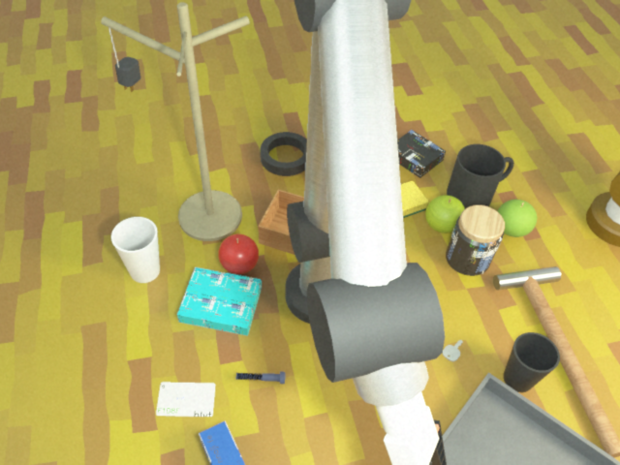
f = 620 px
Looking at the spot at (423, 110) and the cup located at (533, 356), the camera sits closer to the cup located at (533, 356).
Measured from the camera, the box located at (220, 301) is 102.1 cm away.
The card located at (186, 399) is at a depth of 93.7 cm.
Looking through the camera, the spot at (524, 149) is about 131.8 cm away.
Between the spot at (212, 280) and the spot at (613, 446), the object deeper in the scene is the spot at (212, 280).
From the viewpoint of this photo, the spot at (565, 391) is 97.7 cm away.
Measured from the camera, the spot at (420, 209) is 119.0 cm away.
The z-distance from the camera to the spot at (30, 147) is 127.0 cm.
